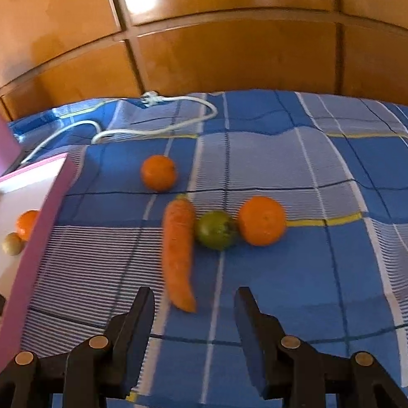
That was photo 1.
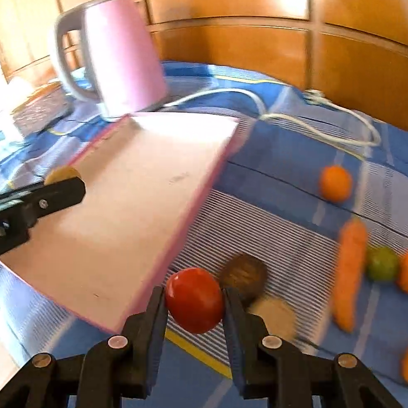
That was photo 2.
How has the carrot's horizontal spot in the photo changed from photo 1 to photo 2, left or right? right
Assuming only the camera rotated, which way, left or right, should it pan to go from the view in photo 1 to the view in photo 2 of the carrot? left
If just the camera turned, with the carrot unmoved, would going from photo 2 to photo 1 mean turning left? no
